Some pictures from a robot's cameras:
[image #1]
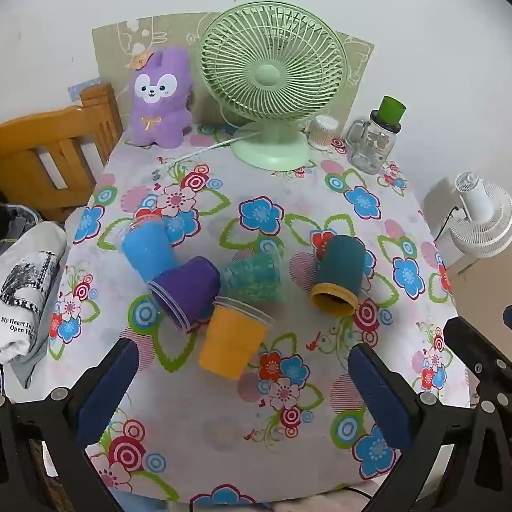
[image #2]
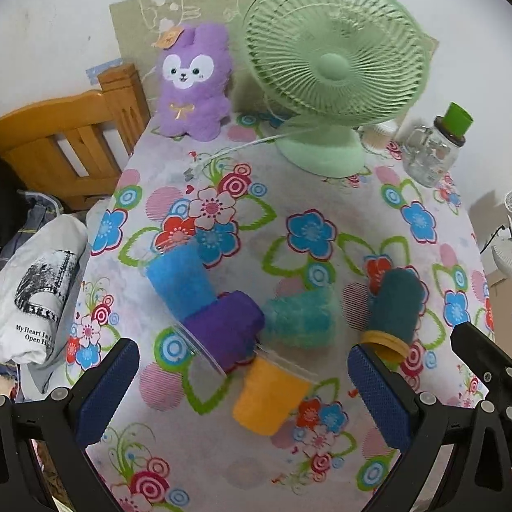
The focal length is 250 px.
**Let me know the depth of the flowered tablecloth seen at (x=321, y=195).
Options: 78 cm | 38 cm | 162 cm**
38 cm

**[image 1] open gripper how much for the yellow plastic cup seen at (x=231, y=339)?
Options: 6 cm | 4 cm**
6 cm

